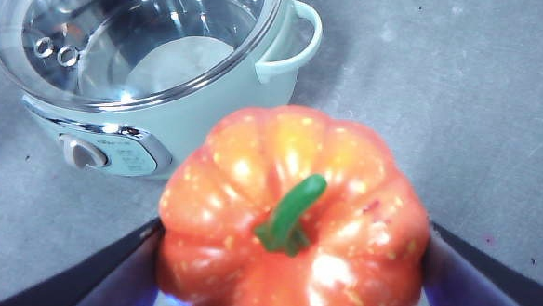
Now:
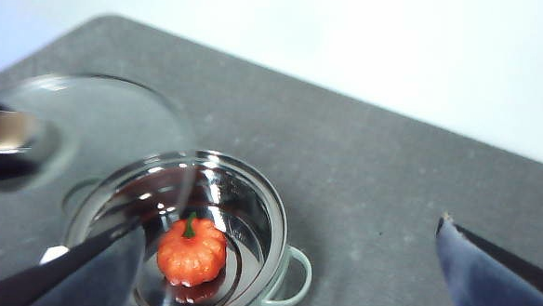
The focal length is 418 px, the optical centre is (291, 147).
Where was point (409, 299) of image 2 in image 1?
[459, 77]
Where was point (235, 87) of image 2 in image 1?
out of view
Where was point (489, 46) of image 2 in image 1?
out of view
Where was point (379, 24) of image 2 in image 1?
out of view
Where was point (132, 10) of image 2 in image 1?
out of view
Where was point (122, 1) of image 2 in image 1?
out of view
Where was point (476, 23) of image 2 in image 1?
out of view
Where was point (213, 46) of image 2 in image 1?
out of view
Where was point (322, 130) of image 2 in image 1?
out of view
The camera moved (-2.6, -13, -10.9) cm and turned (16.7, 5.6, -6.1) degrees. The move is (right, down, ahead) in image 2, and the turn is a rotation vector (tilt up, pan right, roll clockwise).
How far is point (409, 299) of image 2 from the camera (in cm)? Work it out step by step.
Match in image 1: (459, 77)
Lens distortion: small
Corrected for the turn = (459, 77) rotated by (-16.7, -5.6, 6.1) degrees = (413, 215)
Disparity in y = 215 - 299 = -84 px
Pixels from centre = 215 - 147 = 68 px
Depth = (focal length * move down - pixels from centre * move ahead) / disparity = (418 * (-13) - 68 * (-10.9)) / (-84) = (-5434 - (-741.2)) / (-84) = -4692.8 / (-84) = 55.9 cm
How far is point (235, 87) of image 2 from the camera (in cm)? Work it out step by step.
Match in image 1: out of view, so can't triangulate
Depth by eye ~ 86.2 cm
